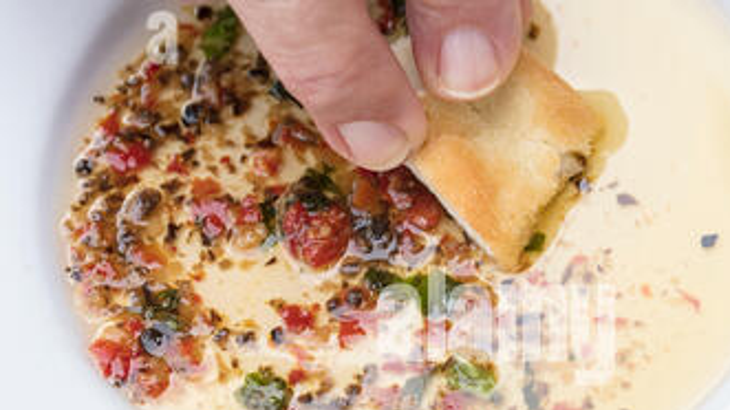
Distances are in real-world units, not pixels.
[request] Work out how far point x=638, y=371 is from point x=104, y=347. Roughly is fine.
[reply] ~94 millimetres
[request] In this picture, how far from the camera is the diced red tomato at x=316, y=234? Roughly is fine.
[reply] ~366 millimetres
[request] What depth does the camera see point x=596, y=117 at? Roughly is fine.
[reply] ~375 millimetres
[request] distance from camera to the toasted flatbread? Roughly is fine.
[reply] ~371 millimetres
